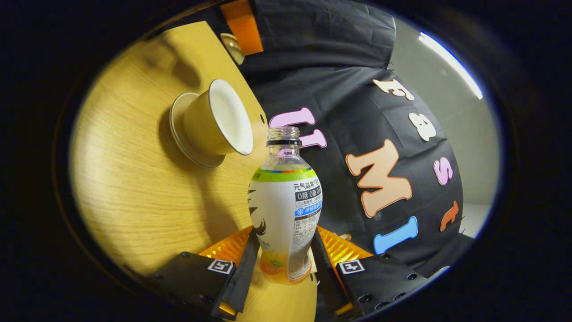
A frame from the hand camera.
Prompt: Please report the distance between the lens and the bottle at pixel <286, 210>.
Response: Roughly 0.085 m.

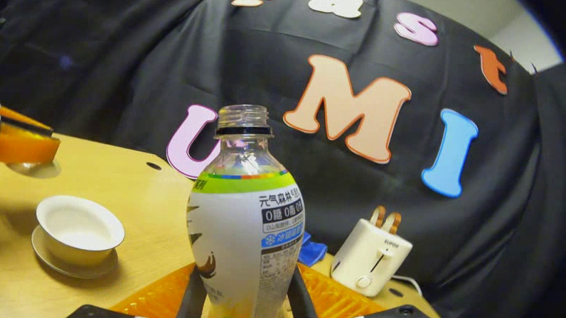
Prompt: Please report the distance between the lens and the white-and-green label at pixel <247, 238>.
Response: Roughly 0.084 m.

